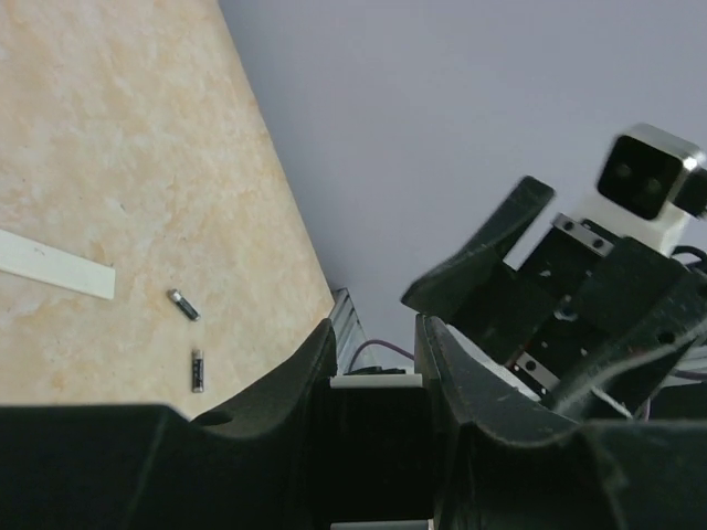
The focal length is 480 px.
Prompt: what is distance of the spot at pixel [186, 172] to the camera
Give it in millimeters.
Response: The spot at pixel [186, 172] lies at roughly 560 mm from the camera.

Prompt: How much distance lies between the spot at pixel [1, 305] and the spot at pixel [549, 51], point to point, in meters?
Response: Straight-line distance, the spot at pixel [1, 305] to the spot at pixel [549, 51]: 0.74 m.

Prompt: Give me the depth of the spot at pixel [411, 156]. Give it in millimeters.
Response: From the lens, the spot at pixel [411, 156] is about 813 mm away.

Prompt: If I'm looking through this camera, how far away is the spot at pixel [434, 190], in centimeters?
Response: The spot at pixel [434, 190] has a depth from the camera of 83 cm.

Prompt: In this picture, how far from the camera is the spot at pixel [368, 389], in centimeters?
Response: Along the camera's viewing axis, the spot at pixel [368, 389] is 9 cm out.

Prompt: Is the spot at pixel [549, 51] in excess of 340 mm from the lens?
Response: yep

